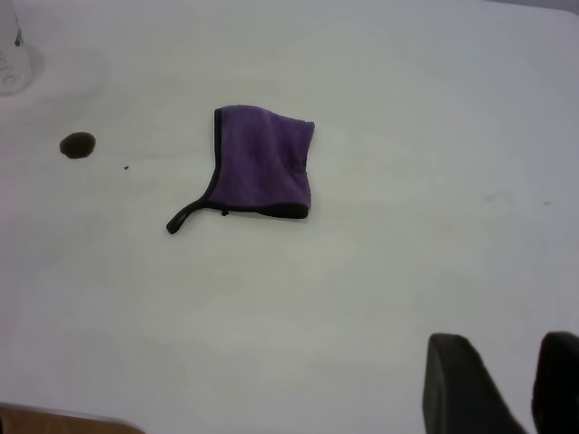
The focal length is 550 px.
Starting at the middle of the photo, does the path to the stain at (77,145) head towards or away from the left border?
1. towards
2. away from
1.

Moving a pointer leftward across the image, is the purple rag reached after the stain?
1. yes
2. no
2.

